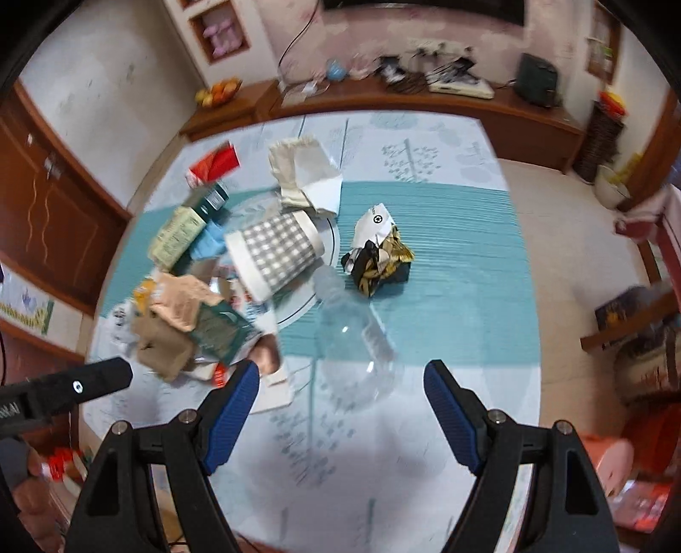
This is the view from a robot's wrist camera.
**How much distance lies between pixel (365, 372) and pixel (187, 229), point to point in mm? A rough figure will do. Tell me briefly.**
About 270 millimeters.

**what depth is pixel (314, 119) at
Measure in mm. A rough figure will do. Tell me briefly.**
Approximately 412 millimeters.

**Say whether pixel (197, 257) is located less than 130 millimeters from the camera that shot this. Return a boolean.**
false

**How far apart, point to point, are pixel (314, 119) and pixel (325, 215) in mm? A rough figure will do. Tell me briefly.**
258 millimeters

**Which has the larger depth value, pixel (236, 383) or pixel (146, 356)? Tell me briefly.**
Pixel (146, 356) is further away.

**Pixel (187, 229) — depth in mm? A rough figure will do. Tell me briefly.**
280 millimeters, roughly.

